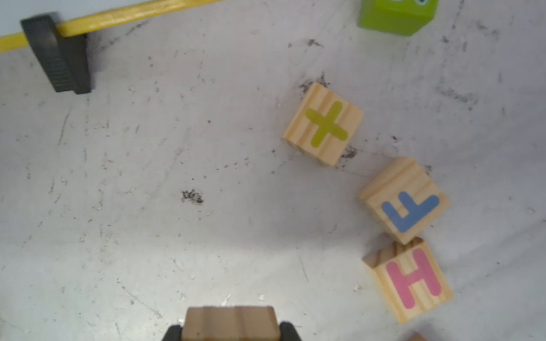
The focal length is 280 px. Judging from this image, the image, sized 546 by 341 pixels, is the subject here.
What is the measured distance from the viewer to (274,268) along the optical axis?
158mm

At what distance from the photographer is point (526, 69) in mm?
173

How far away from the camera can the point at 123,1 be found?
117 mm

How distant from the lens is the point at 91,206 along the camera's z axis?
147 millimetres

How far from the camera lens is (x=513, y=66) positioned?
17.2 centimetres

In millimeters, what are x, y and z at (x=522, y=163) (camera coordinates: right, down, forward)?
(130, -3, 173)

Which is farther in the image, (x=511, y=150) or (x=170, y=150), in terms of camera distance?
(x=511, y=150)

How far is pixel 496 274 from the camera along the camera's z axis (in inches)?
6.75

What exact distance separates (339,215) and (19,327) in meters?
0.20

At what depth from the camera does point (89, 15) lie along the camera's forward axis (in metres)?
0.12

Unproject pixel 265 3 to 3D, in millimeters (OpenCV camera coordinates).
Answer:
(-6, -85, 157)

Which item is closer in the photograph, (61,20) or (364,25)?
(61,20)

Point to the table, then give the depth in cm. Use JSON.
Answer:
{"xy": [136, 218], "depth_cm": 15.0}

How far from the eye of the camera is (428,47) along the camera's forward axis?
6.58 inches

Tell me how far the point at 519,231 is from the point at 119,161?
0.22 meters

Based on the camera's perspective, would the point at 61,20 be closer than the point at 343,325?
Yes

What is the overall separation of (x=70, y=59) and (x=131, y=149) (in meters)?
0.05

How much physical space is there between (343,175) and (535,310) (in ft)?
0.41
